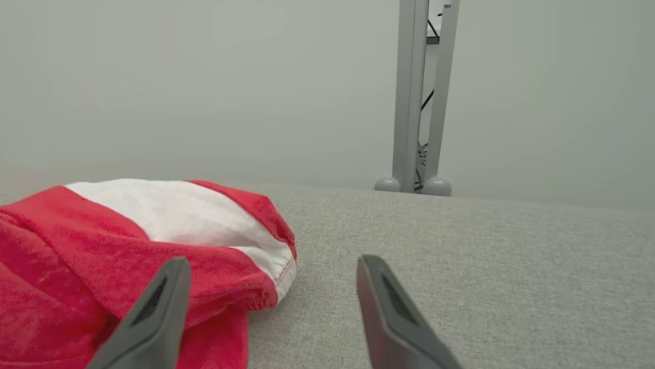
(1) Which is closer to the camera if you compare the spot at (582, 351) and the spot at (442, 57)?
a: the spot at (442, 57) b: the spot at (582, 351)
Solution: b
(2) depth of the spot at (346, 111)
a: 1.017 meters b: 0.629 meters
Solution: b
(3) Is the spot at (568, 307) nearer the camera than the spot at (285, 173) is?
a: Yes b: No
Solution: a
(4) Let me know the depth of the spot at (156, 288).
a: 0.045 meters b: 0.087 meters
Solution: b
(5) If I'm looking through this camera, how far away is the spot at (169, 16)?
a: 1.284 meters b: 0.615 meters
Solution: b
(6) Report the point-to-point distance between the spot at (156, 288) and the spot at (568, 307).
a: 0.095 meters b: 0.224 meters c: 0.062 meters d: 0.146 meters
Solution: b
